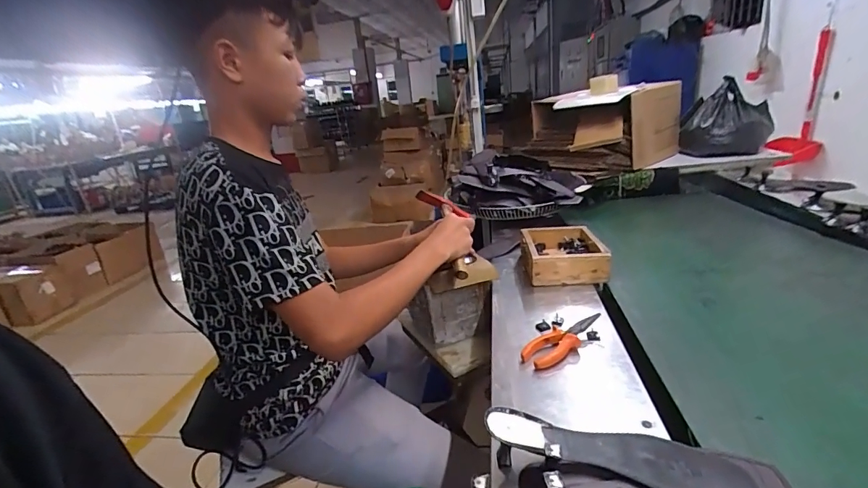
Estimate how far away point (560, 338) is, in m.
0.631
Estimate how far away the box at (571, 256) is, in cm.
90.8
